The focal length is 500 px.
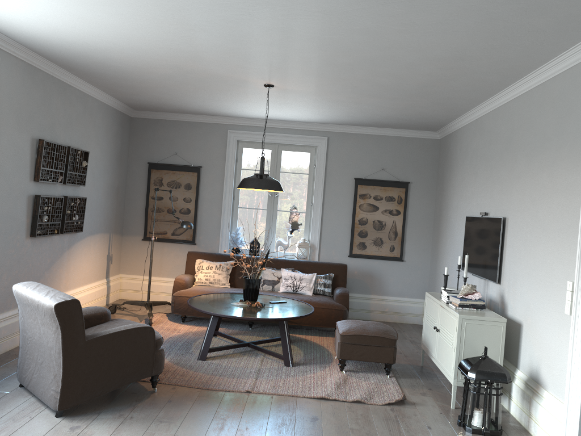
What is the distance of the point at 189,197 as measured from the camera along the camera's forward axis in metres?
7.27

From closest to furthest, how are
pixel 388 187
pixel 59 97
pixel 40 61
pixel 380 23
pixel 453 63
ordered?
pixel 380 23 → pixel 453 63 → pixel 40 61 → pixel 59 97 → pixel 388 187

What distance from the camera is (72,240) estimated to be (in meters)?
5.81

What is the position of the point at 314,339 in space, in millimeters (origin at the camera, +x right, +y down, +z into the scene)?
(273, 1443, 5838)

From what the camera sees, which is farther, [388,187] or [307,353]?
[388,187]

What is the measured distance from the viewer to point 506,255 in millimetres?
4459

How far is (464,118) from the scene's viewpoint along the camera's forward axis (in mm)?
5883

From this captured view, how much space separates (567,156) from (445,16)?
53.8 inches

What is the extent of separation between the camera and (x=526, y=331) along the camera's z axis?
395cm

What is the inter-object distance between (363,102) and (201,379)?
335 centimetres

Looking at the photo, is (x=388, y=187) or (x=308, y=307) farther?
(x=388, y=187)

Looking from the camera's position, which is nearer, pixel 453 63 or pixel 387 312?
pixel 453 63

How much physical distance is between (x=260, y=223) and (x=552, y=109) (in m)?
4.36

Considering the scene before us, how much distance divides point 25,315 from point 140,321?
2.48 meters

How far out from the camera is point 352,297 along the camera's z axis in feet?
23.6

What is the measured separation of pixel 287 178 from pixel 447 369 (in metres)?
3.83

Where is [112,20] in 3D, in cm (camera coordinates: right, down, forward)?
(-128, -139, 360)

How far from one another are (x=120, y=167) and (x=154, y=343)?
3898 mm

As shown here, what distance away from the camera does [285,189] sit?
23.9ft

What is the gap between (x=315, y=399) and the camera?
4.01m

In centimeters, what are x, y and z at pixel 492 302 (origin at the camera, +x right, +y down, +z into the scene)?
(189, 82, 470)

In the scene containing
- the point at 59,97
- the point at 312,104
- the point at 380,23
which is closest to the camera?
the point at 380,23

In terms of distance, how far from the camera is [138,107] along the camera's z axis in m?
7.00
